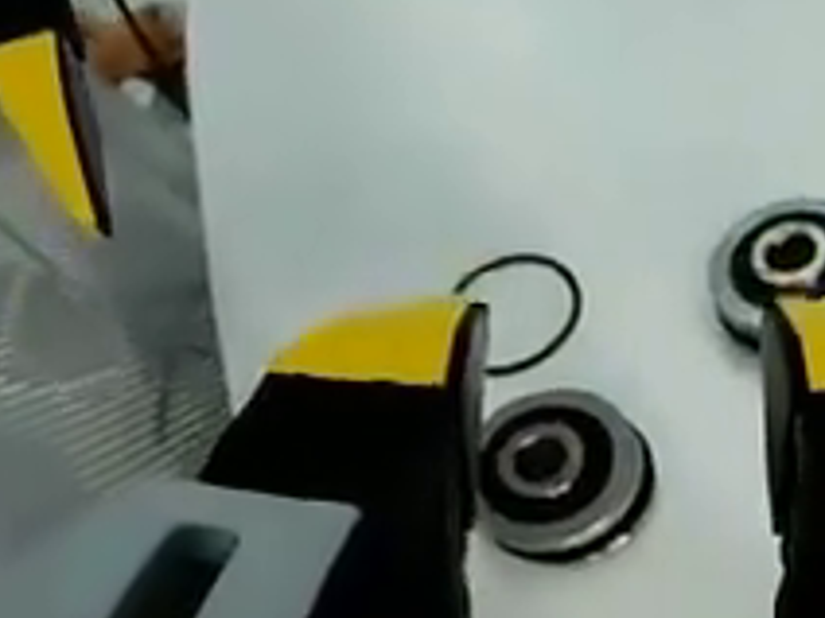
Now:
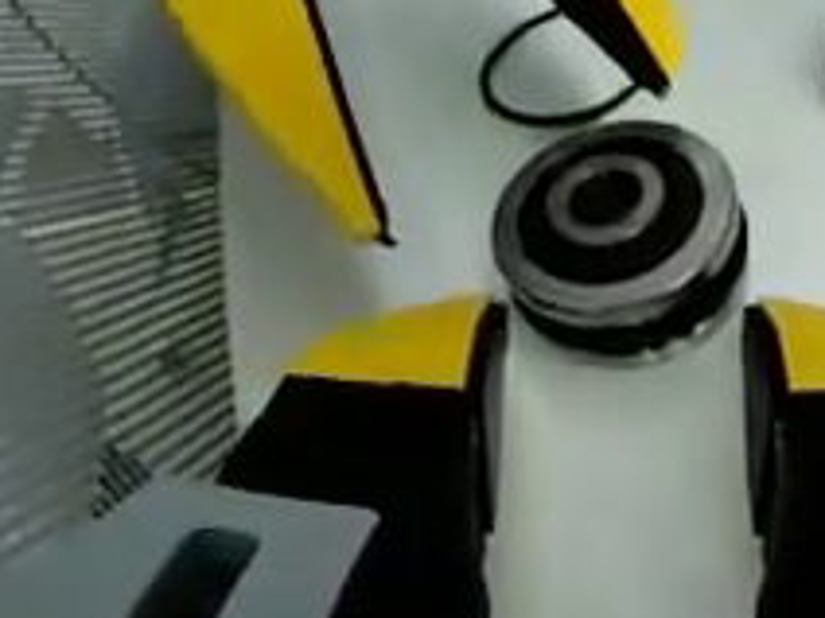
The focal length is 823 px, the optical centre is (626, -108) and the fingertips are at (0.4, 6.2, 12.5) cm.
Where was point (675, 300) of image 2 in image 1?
[601, 530]
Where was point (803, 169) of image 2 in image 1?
[699, 411]
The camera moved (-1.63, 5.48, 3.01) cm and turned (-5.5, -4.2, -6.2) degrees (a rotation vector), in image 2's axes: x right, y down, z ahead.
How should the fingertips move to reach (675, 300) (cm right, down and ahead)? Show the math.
In image 1: (601, 530)
Lens distortion: too large to triangulate
Estimated depth ≈ 11.3 cm
Right of the camera ≈ 0.7 cm
Down from the camera ≈ 6.1 cm
Offset = (right, down, depth) - fingertips = (0.7, 6.1, 11.3) - (0.4, 6.2, 12.5) = (0.3, -0.1, -1.2) cm
If I closed now, would that point be between the fingertips? yes
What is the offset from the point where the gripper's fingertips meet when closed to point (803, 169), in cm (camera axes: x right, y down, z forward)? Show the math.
In image 1: (699, 411)
Lens distortion: too large to triangulate
Estimated depth ≈ 14.8 cm
Right of the camera ≈ 3.4 cm
Down from the camera ≈ 5.3 cm
Offset = (right, down, depth) - fingertips = (3.4, 5.3, 14.8) - (0.4, 6.2, 12.5) = (3.0, -0.9, 2.3) cm
If I closed now, would that point be between the fingertips? no
